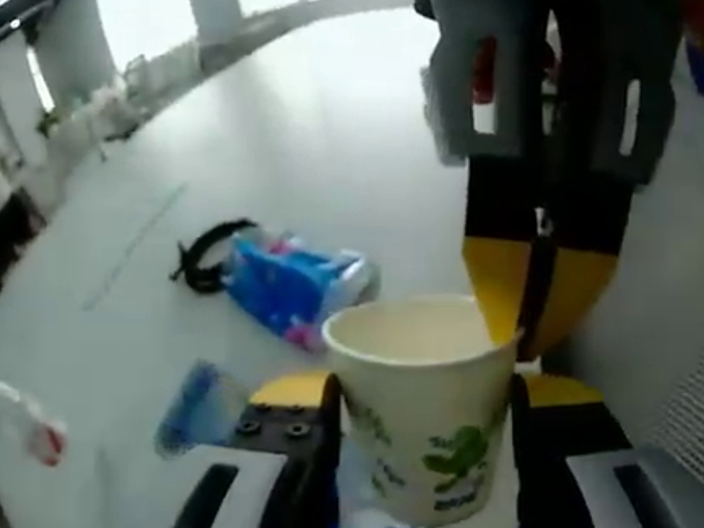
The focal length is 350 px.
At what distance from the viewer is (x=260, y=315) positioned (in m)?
0.31

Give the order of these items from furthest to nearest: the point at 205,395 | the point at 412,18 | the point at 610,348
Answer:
1. the point at 412,18
2. the point at 205,395
3. the point at 610,348

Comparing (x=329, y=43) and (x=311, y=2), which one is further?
(x=311, y=2)

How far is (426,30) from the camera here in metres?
0.98

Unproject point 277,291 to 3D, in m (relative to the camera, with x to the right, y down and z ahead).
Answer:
(-0.066, 0.025, 0.300)

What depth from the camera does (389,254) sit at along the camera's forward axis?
330 millimetres

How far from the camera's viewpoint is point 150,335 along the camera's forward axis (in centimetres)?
33.6

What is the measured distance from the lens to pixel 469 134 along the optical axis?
0.08 meters

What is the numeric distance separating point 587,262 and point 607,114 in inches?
1.66

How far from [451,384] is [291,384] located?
0.169ft

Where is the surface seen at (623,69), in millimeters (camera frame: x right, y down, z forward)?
(70, -51, 59)

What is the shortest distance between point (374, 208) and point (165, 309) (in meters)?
0.27

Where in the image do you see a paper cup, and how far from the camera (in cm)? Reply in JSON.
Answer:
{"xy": [426, 408], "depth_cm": 8.5}

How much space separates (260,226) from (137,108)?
2621 millimetres

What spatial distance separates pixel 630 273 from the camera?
0.24 m

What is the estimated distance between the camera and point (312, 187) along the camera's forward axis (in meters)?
0.44

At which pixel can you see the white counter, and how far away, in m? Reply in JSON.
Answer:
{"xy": [293, 156], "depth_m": 0.511}

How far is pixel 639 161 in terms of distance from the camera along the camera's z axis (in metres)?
0.07

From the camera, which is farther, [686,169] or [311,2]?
[311,2]

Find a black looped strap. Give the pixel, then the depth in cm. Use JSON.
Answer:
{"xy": [205, 254], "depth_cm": 40.3}
